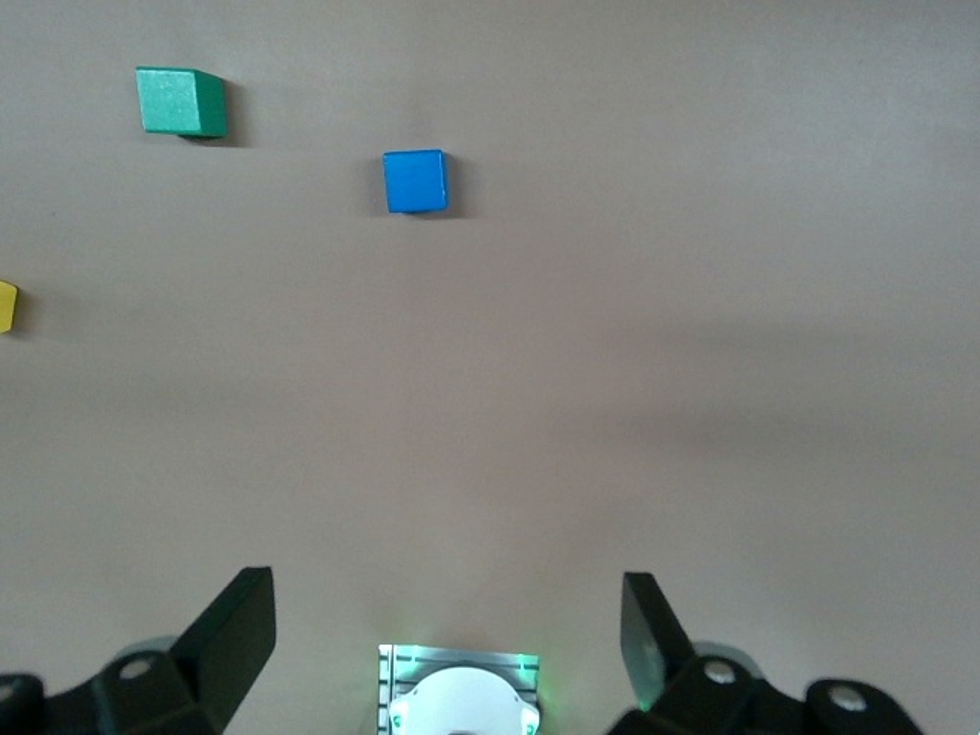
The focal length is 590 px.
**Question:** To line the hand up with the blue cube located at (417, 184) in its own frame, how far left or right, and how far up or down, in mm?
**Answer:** The gripper should go 50mm to the left and 175mm up.

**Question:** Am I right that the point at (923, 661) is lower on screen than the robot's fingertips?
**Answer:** Yes.

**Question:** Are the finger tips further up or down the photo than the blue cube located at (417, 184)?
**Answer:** In the photo, the finger tips appear further down.

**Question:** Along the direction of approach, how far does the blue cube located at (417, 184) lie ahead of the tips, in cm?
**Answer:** 35.2cm ahead.

